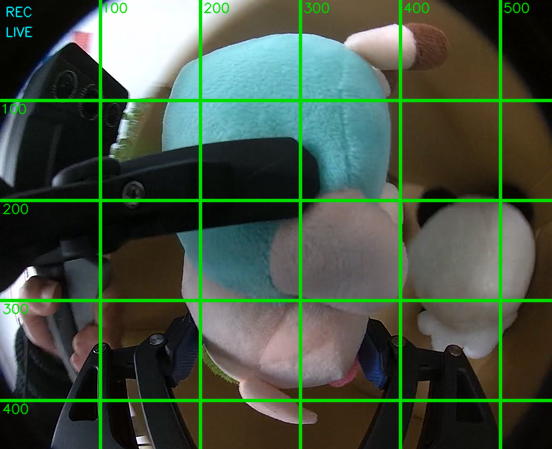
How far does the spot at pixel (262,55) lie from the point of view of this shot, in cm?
5.3 centimetres
